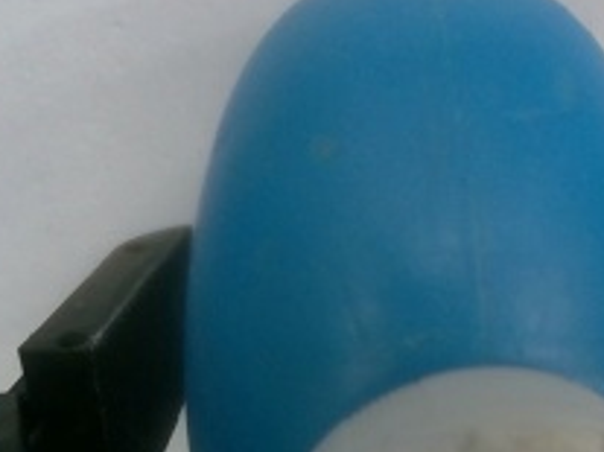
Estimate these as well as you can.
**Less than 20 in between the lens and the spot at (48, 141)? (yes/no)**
Yes.

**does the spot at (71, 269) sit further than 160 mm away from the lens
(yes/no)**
Yes.

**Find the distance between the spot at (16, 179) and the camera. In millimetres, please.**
219 mm from the camera.

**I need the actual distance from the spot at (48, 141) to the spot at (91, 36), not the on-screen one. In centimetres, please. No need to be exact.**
Just about 4 cm.

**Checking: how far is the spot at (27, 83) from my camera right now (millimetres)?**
Around 213 mm.

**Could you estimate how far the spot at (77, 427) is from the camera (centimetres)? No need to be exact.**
Around 7 cm.

